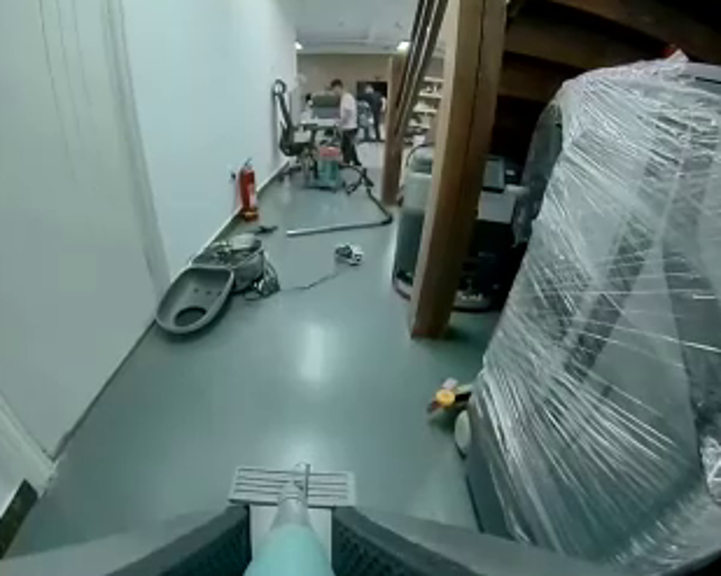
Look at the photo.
what is distance of the surface at column 239, row 157 to the camera
A rough figure will do.

3.2 metres

does the surface at column 269, row 12 sit closer to the lens than the surface at column 537, row 145 does
Answer yes or no.

no

From the camera, how far is the surface at column 402, row 465? A rough figure will do.

1.2 metres

Along the viewing direction, how far away is the surface at column 10, row 369? A rough figure will do.

0.8 metres

What's the depth to the surface at column 472, row 159? A rough figure will do.

1.4 metres

Guess how far the surface at column 348, row 40 is from the lens. A rough figure will do.

4.3 metres

